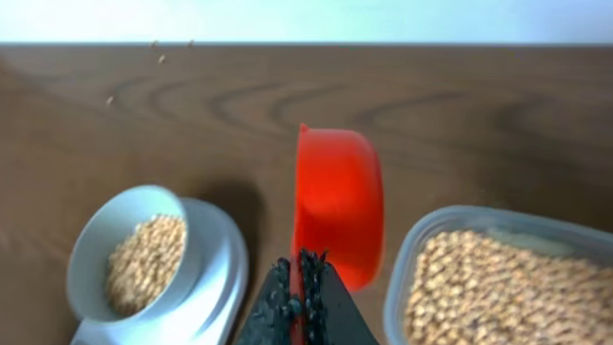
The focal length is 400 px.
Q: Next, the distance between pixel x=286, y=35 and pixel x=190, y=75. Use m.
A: ~0.149 meters.
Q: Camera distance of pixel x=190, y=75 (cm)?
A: ~55.1 centimeters.
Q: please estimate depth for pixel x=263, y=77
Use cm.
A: ~50.3 centimeters.
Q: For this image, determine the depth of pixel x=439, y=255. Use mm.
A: ~283 millimeters.
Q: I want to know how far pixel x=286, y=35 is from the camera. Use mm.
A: ~505 millimeters.
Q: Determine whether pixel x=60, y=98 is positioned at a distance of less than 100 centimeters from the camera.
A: Yes.
